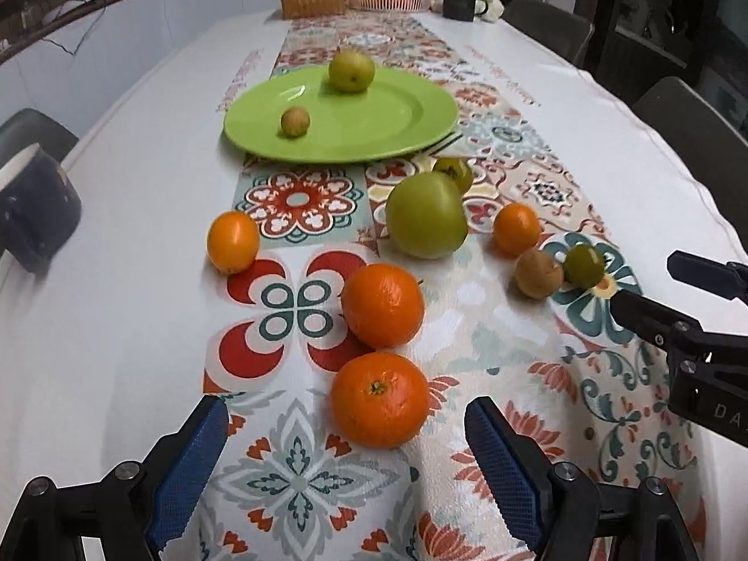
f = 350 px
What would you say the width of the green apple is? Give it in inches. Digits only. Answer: 1.7
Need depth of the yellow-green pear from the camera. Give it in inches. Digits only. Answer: 11.7
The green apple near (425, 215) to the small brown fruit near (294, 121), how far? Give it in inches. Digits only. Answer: 6.5
